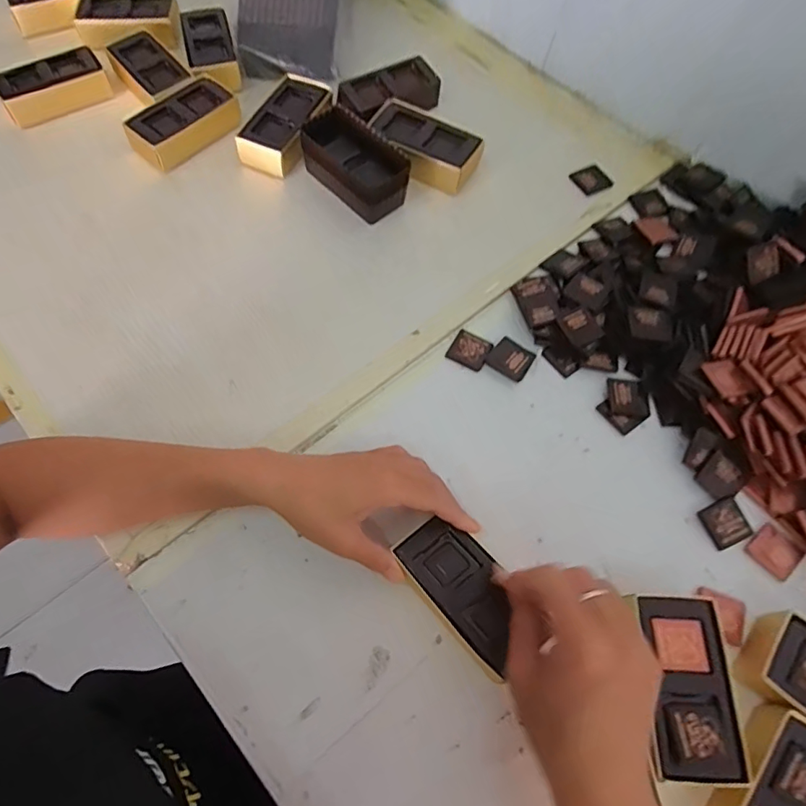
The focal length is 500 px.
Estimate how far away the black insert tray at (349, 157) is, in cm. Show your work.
Edge pixels: (307, 122), (402, 204)
Real size ≈ 12.9 cm
Apparent size = √((402 − 307)² + (204 − 122)²) = 125 px
Distance from the camera = focal length × real size / apparent size = 500 × 12.9 / 125 = 51.6 cm
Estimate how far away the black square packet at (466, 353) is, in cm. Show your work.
Edge pixels: (451, 343), (486, 361)
Real size ≈ 3.6 cm
Apparent size = √((486 − 451)² + (361 − 343)²) = 39 px
Distance from the camera = focal length × real size / apparent size = 500 × 3.6 / 39 = 46.2 cm
